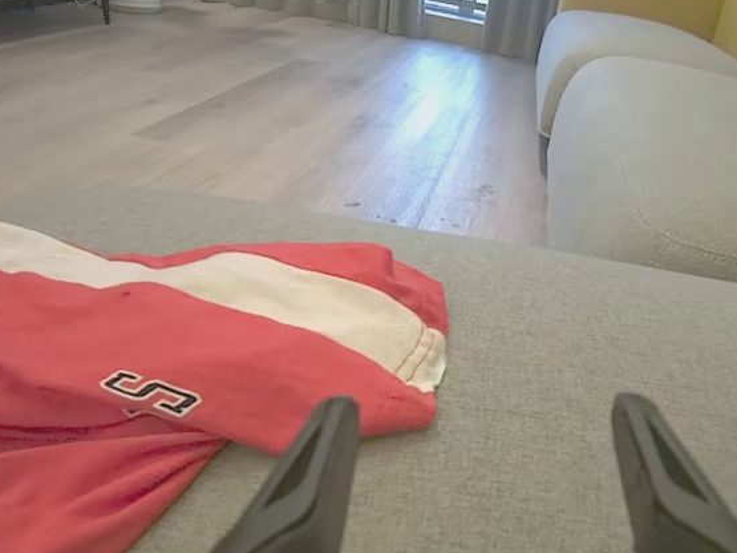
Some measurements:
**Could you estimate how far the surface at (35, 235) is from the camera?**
0.314m

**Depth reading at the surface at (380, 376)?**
0.237m

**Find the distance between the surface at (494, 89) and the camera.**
2.678m

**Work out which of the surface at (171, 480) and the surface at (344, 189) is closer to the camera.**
The surface at (171, 480)

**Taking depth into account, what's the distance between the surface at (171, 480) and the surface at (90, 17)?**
3.059m

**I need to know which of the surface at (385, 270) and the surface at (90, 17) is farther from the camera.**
The surface at (90, 17)

